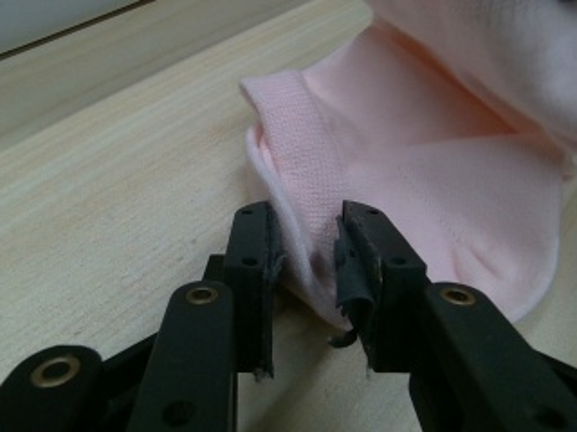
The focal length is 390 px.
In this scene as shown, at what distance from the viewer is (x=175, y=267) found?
0.362 ft

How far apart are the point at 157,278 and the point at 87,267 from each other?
0.020 meters

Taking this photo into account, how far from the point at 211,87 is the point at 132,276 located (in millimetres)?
81

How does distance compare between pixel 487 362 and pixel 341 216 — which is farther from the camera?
pixel 341 216

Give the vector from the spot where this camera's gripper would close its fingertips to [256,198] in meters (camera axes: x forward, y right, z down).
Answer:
(0.001, -0.014, -0.013)

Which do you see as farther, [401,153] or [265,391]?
[401,153]

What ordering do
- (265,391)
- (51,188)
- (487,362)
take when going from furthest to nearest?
(51,188) > (265,391) > (487,362)

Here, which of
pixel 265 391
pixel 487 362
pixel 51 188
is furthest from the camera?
pixel 51 188

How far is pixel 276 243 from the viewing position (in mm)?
91

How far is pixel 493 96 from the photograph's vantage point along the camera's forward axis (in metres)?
0.109

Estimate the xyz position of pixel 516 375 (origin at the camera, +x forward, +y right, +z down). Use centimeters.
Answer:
(5.0, 2.9, 2.0)

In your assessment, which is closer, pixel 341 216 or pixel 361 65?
pixel 341 216

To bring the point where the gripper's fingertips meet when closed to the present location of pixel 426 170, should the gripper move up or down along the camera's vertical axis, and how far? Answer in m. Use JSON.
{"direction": "up", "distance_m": 0.021}

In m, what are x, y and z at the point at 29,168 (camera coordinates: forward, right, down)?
(0.121, -0.083, -0.015)

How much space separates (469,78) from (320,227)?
5.8 centimetres

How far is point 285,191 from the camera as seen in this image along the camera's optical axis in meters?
0.100

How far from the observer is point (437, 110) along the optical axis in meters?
0.127

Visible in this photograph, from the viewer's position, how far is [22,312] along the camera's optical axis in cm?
9.8

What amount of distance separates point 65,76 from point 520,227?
6.36 inches

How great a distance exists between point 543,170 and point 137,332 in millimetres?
122

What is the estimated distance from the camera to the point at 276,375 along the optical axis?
0.323 feet

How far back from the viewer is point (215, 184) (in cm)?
12.7

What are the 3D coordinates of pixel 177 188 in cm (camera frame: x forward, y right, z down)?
(12.4, -3.6, -0.9)

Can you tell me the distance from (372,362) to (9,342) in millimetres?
87

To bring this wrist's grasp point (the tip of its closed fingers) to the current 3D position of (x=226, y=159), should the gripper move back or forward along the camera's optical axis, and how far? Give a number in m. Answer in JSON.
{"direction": "forward", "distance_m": 0.019}

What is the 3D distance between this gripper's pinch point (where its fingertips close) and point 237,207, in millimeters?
25

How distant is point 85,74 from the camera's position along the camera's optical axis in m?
0.146
